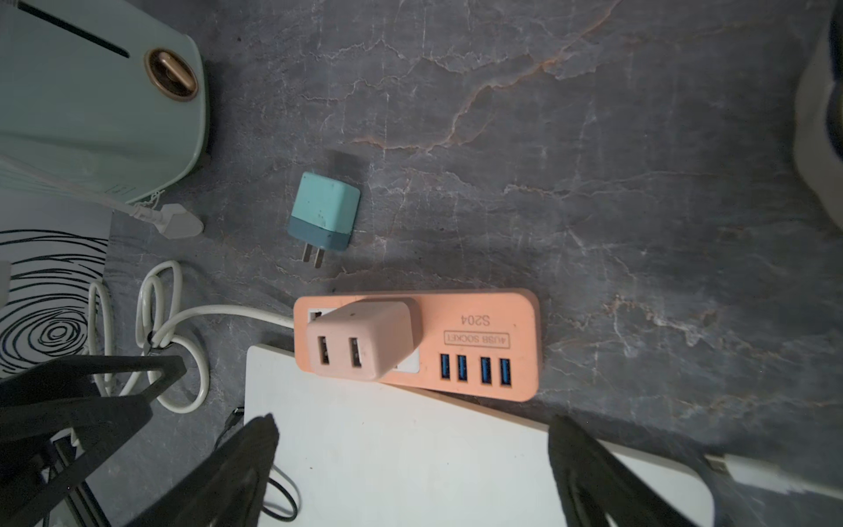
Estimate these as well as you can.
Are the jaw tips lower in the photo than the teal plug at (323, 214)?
yes

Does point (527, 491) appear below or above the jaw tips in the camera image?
below

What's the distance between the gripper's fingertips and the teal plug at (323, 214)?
14.8 cm

